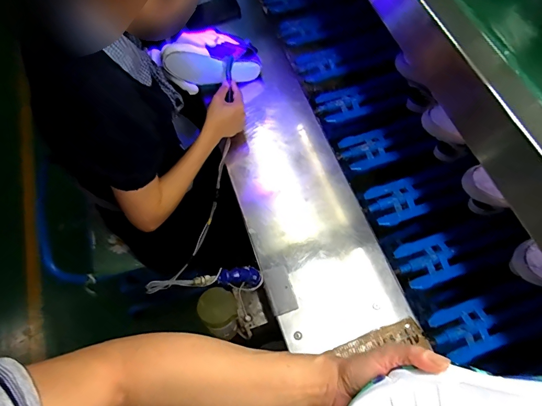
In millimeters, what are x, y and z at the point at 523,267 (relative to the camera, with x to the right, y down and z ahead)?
(406, 103, 583)

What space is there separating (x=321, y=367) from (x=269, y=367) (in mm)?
52

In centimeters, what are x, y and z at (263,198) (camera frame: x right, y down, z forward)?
(-1.6, -1.1, 77.4)

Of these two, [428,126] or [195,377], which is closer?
[195,377]

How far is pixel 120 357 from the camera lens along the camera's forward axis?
33.2 centimetres

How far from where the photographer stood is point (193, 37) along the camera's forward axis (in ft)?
2.577

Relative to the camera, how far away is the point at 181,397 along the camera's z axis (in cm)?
34.8

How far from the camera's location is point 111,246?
99.9 centimetres

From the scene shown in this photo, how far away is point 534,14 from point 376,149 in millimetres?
427

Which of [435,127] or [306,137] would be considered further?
[306,137]

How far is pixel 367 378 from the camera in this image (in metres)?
0.336

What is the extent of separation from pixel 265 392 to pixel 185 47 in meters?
0.676

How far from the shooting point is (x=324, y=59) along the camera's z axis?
0.965 metres

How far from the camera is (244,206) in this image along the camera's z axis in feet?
2.539

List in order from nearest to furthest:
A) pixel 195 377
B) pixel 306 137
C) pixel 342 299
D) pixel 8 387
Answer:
pixel 8 387, pixel 195 377, pixel 342 299, pixel 306 137

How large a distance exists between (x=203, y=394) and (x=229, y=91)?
0.607 meters

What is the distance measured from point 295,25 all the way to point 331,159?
0.469 m

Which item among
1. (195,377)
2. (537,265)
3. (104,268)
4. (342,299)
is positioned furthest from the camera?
(104,268)

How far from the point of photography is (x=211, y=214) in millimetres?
851

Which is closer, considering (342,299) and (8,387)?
(8,387)

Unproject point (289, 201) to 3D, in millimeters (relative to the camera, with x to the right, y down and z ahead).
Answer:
(38, -4, 770)

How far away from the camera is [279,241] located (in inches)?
28.98

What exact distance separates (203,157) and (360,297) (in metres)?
0.416
